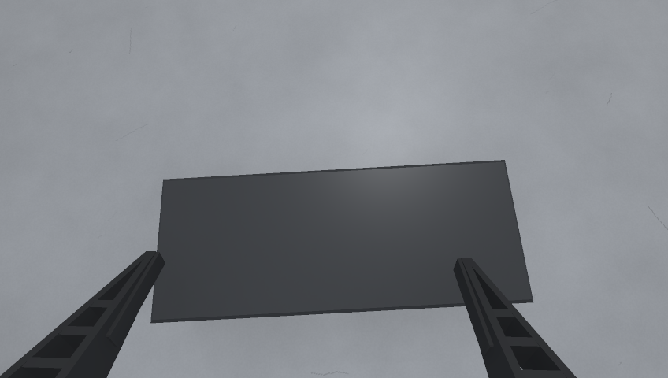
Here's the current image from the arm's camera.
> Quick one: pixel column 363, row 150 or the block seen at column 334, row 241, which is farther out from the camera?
pixel column 363, row 150
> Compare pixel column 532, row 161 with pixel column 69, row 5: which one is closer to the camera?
pixel column 532, row 161
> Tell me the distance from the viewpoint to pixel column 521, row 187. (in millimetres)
161
